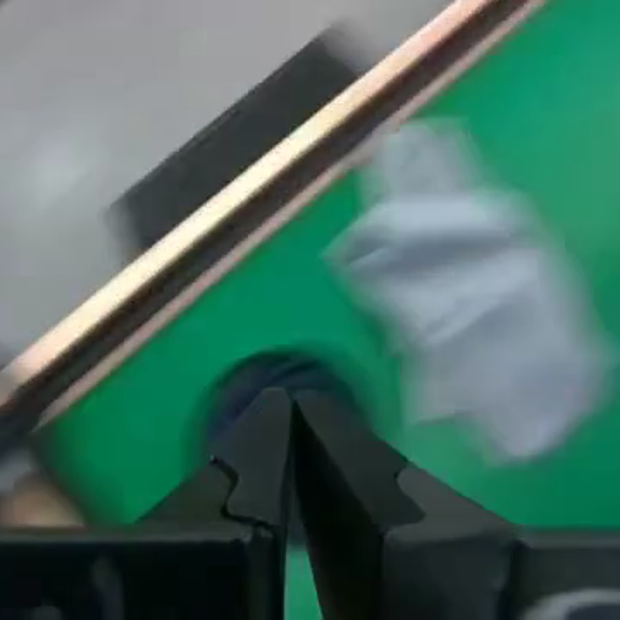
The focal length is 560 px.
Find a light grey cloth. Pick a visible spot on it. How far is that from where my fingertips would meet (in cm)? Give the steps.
Where the fingertips would meet: pixel (290, 413), depth ~ 11.0 cm
Light grey cloth: pixel (446, 257), depth ~ 43.3 cm
Ahead = object depth - fingertip depth = 43.3 - 11.0 = 32.3 cm
Right of the fingertips ~ 15.2 cm
Down from the fingertips ~ -6.4 cm
Distance = sqrt(ahead**2 + right**2 + down**2) = sqrt(32.3**2 + 15.2**2 + (-6.4)**2) = 36.3 cm
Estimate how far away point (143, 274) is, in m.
0.483
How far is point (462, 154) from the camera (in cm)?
50.5
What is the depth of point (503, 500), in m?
0.430
